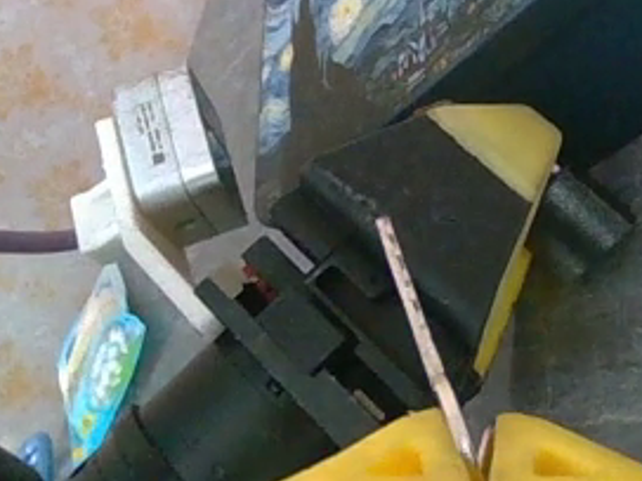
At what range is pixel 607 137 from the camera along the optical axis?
0.911 ft

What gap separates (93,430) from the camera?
22.90 inches

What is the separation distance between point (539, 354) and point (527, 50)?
10.6cm

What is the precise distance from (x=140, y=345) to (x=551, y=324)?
0.330 meters

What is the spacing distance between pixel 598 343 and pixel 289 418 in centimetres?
10.5

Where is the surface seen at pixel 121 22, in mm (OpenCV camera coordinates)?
(-157, -175, 759)

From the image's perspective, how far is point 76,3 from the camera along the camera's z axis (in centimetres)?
74.2

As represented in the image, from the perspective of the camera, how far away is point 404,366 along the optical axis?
219 mm

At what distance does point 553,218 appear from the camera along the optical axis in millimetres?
272

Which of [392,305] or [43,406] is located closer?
[392,305]

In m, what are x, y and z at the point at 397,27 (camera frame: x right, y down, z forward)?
(0.023, -0.066, 0.280)

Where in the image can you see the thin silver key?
[418, 319]

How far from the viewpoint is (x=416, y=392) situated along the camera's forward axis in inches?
8.42

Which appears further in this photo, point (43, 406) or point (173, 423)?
point (43, 406)

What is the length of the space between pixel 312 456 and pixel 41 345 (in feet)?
1.845

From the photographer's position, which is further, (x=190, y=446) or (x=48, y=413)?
(x=48, y=413)

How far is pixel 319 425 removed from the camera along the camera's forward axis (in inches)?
8.81

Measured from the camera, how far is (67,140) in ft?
2.454
